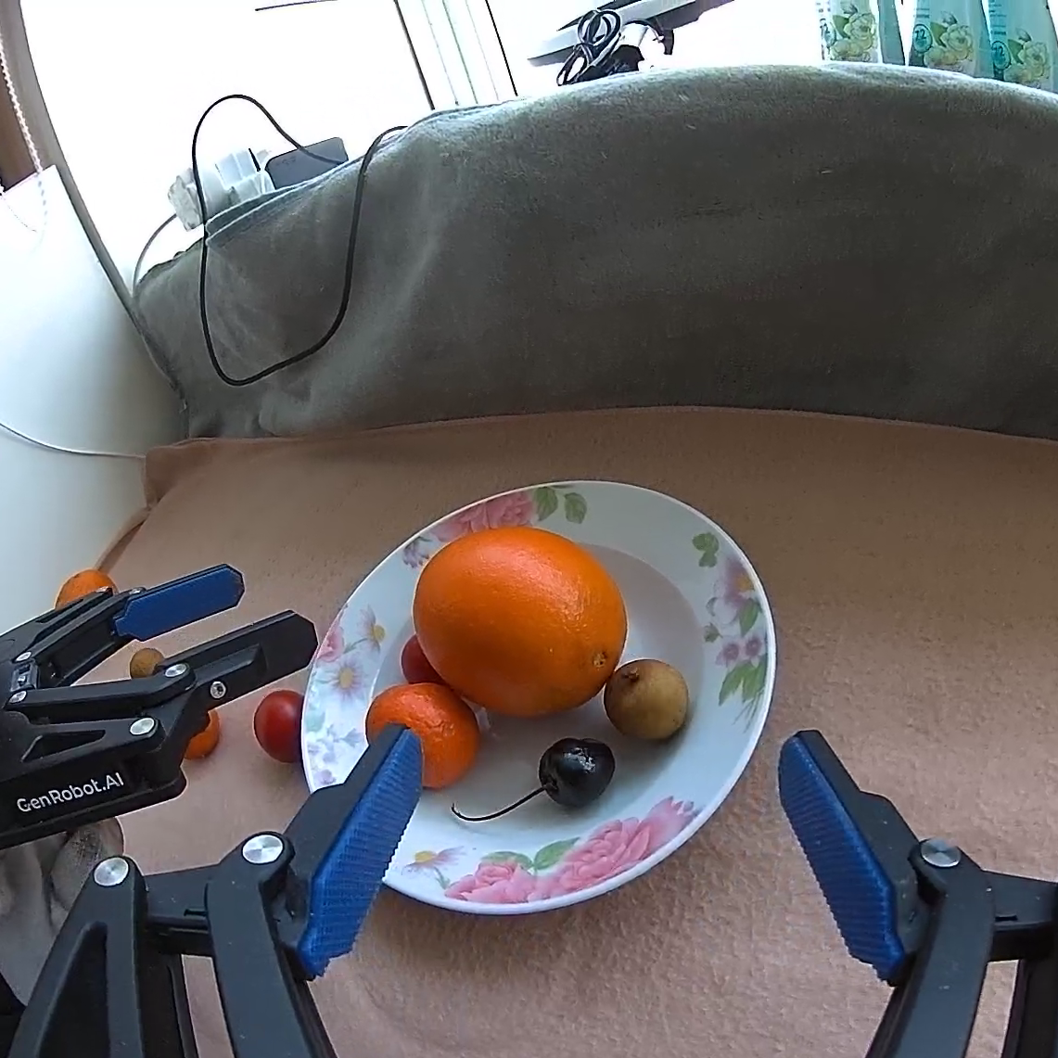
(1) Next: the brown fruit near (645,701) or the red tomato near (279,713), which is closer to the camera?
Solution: The brown fruit.
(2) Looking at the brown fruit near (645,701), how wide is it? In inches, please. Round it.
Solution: 1 inch.
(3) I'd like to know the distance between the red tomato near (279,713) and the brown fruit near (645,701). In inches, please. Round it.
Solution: 6 inches.
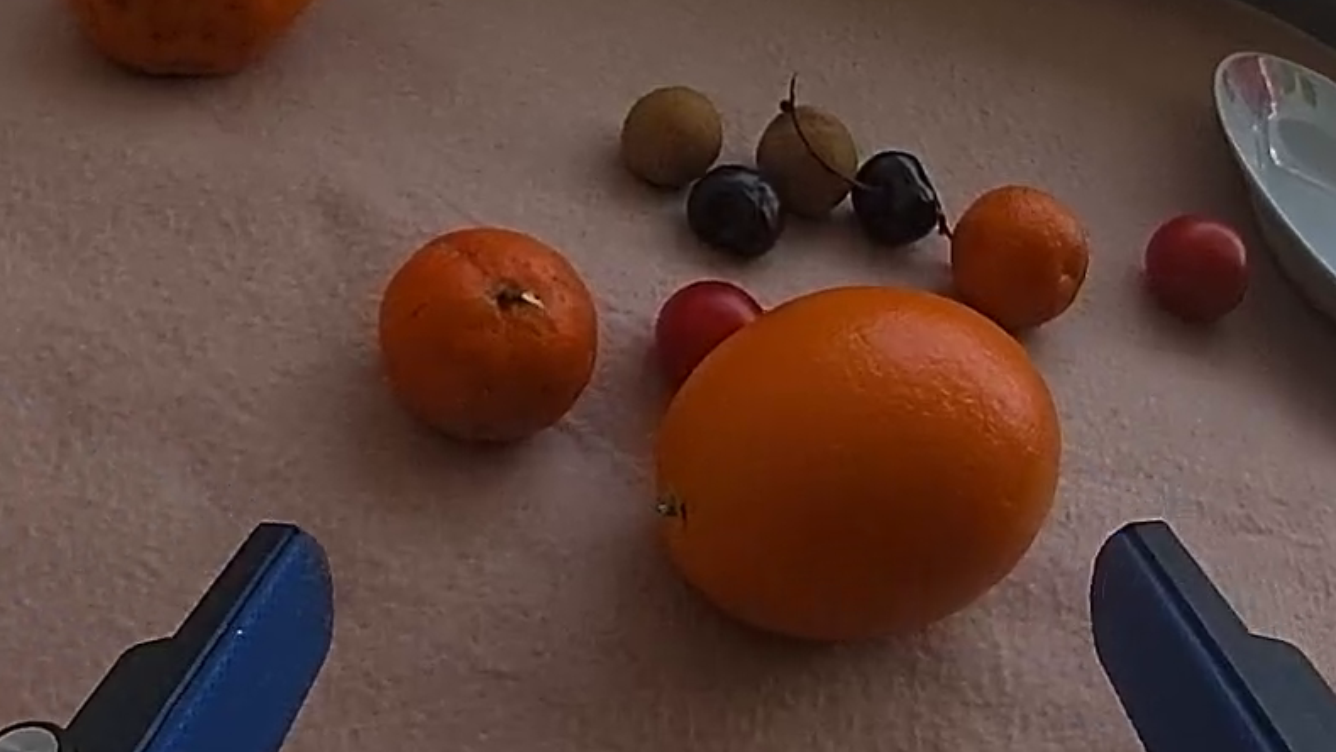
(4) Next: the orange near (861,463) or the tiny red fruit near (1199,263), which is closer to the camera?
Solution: The orange.
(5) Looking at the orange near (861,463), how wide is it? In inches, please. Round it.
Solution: 3 inches.
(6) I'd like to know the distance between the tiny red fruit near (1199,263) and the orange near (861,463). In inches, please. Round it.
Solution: 7 inches.
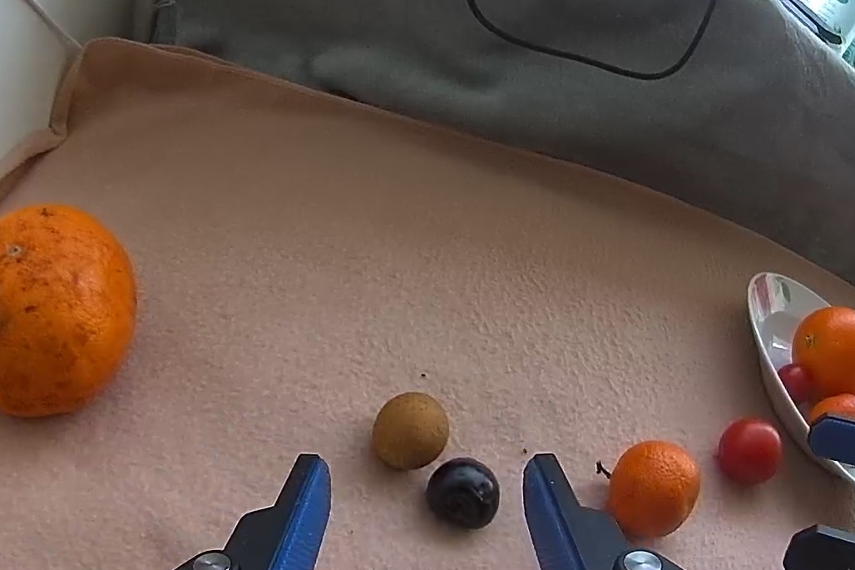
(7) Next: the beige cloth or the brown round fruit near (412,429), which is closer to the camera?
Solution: The brown round fruit.
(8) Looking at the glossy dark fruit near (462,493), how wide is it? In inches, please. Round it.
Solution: 1 inch.
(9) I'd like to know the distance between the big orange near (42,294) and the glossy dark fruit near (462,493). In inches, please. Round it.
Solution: 6 inches.
